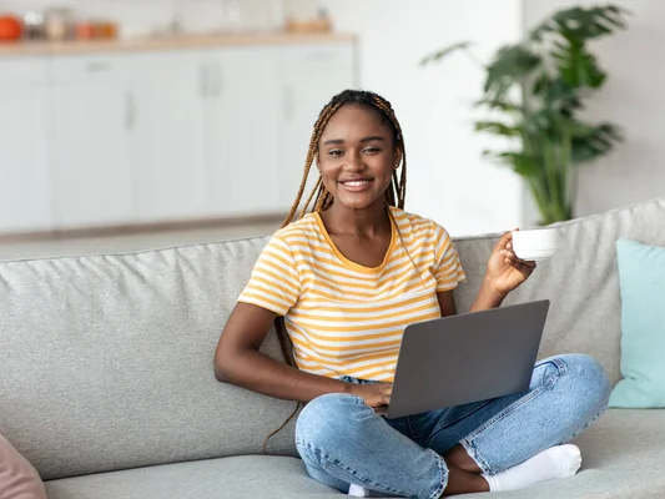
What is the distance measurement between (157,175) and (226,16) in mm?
1167

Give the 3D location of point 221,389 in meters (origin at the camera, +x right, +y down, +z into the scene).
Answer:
(-0.21, 0.26, 2.17)

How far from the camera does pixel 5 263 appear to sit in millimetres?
2172

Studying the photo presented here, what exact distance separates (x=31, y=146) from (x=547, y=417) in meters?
5.08

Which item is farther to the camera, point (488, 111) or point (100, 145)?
point (100, 145)

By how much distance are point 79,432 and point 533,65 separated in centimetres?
314

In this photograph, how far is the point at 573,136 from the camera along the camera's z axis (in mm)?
4792

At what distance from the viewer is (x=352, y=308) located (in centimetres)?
211

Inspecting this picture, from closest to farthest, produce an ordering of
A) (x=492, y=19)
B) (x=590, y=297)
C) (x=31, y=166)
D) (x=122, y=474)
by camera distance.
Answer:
1. (x=122, y=474)
2. (x=590, y=297)
3. (x=492, y=19)
4. (x=31, y=166)

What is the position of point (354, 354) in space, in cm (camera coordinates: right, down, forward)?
(4, 19, 212)

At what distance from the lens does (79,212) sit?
6705 millimetres

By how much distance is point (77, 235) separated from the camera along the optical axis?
6748mm

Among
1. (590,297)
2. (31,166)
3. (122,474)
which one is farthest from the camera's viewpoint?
(31,166)

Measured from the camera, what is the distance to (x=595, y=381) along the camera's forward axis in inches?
80.5

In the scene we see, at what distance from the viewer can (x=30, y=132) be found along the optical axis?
6.57 meters

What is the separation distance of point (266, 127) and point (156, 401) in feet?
16.4

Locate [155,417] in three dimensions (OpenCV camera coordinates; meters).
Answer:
(-0.32, 0.31, 2.13)

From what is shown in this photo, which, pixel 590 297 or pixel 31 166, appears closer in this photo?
pixel 590 297

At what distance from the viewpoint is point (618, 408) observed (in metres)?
2.47

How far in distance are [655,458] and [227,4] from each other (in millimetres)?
5653

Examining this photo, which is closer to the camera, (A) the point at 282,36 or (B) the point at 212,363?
(B) the point at 212,363

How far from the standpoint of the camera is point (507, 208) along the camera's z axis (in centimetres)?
522

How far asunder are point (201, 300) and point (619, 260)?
934 mm
